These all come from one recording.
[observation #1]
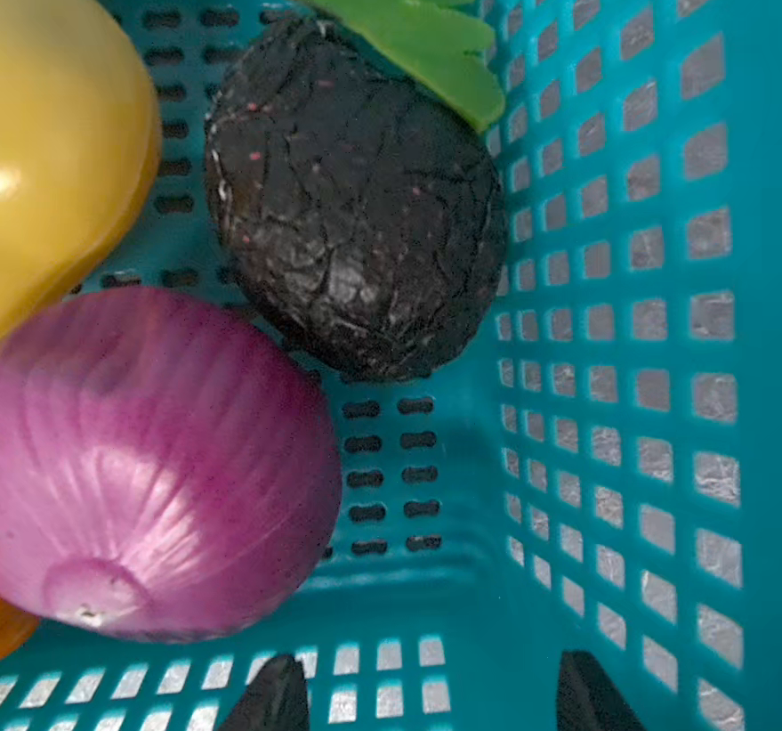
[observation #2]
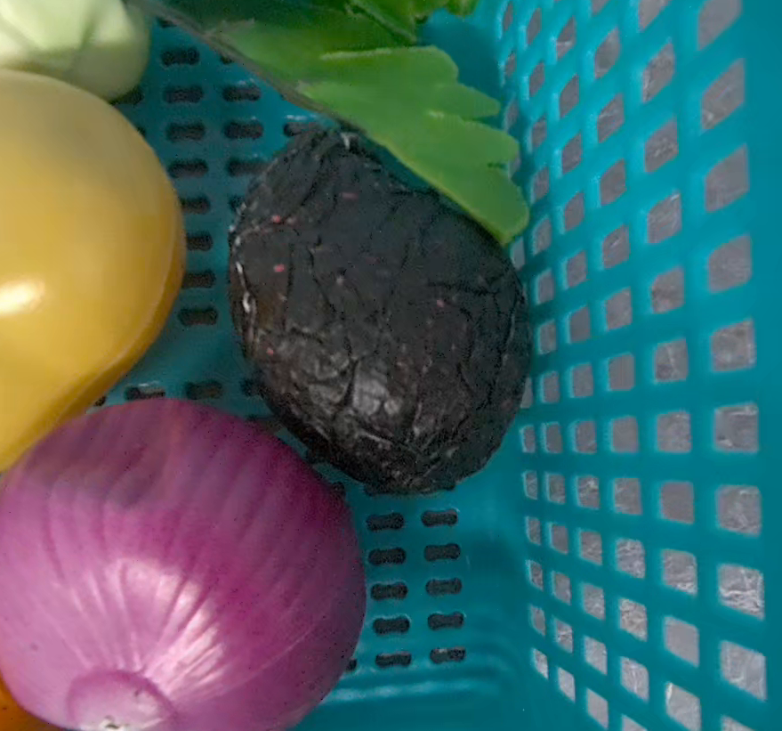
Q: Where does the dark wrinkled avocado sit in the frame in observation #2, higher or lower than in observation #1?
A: Lower
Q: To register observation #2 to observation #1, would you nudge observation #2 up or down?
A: Up
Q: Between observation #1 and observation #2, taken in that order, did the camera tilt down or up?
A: Up
